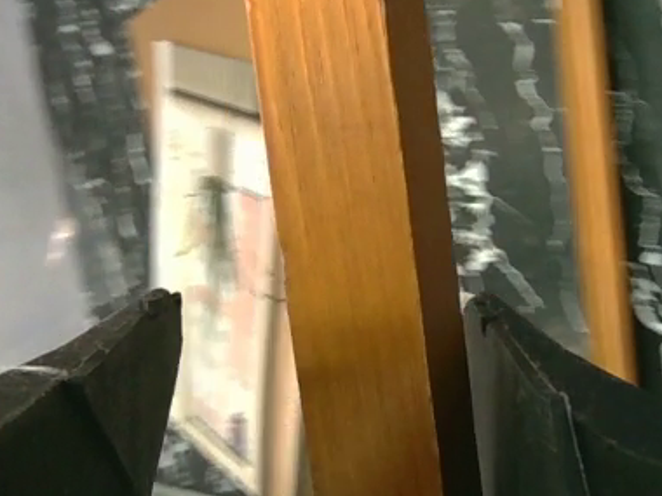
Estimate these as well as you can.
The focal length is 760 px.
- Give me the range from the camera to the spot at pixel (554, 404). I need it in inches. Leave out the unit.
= 3.4
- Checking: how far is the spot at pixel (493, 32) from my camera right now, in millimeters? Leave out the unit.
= 438
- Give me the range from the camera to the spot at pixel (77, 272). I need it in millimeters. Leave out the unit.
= 930
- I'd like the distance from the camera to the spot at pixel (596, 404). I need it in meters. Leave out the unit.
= 0.086
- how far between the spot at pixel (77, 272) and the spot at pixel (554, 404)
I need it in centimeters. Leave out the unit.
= 90.7
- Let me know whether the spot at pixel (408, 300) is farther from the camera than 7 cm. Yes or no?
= Yes
